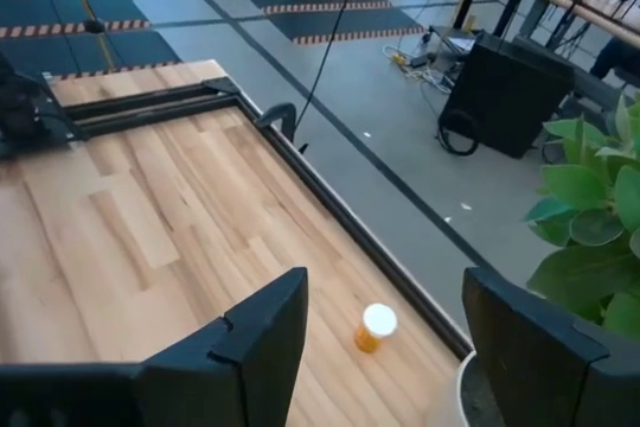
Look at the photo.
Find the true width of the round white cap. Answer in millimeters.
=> 44
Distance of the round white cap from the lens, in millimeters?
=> 500
